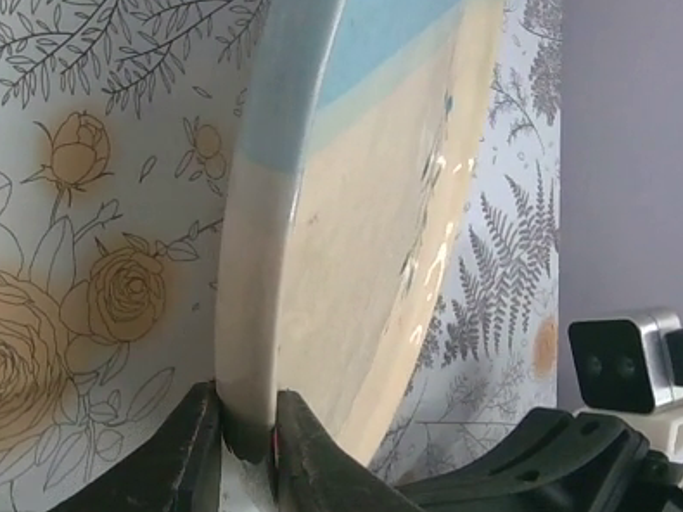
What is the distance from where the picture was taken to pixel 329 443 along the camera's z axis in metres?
0.11

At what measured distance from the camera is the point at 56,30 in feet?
0.52

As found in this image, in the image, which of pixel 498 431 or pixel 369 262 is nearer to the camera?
pixel 369 262

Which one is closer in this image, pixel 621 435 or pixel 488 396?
pixel 621 435

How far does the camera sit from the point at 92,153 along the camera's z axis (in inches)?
6.64

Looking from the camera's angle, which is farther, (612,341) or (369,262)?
(612,341)

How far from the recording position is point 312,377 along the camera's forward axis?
0.20 m

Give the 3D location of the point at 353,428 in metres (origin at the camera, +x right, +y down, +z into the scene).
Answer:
(0.004, 0.063, 0.246)

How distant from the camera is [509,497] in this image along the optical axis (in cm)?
24.1

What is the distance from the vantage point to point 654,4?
0.44 metres

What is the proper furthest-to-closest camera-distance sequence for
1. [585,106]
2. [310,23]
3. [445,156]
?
[585,106] → [445,156] → [310,23]

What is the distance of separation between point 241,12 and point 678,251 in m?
0.35

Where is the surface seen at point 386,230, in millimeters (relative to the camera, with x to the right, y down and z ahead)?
(16, -9, 250)

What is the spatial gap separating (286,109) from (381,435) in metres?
0.18

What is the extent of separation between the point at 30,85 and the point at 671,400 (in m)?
0.26

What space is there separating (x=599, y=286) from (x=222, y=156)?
0.35 meters

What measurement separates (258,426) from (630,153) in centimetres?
39.5

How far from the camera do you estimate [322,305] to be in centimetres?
20.5

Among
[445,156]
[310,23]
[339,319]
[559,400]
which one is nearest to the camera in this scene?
[310,23]

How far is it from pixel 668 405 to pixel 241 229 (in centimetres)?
23.2

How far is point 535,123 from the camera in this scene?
40.1 cm

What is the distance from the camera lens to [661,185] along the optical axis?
0.45 m

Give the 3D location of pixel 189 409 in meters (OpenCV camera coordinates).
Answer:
(-0.028, 0.029, 0.123)
